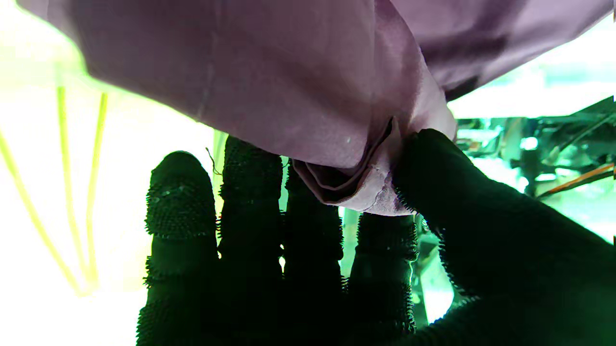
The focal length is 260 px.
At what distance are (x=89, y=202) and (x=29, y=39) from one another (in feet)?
1.19

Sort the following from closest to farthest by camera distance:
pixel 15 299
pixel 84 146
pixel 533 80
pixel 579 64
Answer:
pixel 579 64
pixel 533 80
pixel 15 299
pixel 84 146

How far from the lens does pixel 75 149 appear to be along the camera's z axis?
0.48m

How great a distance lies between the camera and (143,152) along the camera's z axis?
57.1cm

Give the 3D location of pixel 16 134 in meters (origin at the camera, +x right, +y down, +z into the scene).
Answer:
(-0.458, -0.067, 0.411)

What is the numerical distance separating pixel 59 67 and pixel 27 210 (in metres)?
0.26

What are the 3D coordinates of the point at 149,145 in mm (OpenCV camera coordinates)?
(-340, -67, 580)

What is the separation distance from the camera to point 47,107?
17.23 inches

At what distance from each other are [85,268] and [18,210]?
5.75 inches

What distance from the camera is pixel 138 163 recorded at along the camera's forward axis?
0.57 metres

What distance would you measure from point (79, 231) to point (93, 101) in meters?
0.25

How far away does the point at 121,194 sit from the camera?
0.55 m

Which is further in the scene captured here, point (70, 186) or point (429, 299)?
point (429, 299)

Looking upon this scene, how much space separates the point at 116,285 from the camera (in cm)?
52.9

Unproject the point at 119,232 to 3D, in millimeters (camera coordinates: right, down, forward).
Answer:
(-384, 117, 544)

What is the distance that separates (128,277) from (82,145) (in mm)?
281

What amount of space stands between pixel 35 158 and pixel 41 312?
25.5 centimetres

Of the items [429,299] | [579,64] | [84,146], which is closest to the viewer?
[579,64]

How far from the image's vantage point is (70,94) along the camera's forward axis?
46.0 cm

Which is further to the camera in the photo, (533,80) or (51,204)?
(51,204)

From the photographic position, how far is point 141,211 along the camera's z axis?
1.908 ft

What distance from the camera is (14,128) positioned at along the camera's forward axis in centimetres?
40.7
